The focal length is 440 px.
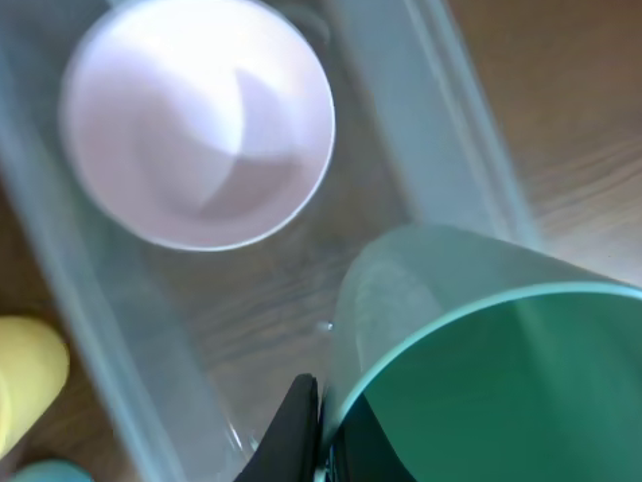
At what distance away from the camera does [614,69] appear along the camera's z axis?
0.299 metres

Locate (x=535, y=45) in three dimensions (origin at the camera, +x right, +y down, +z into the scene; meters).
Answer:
(0.146, -0.134, 0.294)

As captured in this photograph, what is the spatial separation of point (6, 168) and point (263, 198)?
0.161 metres

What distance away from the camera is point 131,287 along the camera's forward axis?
267 mm

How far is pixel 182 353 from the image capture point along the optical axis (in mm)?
270

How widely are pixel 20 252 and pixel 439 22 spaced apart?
300 mm

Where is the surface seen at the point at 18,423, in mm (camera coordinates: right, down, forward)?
(-137, 82, 198)

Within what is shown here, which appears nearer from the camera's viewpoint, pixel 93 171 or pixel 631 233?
pixel 93 171

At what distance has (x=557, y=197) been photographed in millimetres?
295

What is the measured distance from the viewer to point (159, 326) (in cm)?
26.9

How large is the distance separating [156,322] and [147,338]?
1.1cm

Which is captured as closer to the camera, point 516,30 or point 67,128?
point 67,128

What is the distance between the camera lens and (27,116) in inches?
10.32

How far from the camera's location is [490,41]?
0.953ft

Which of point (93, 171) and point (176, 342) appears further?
point (176, 342)

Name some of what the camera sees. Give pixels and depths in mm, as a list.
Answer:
- pink bowl (197, 120): 253 mm

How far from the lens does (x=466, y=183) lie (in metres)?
0.288

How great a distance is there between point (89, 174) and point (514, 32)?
27.7 cm
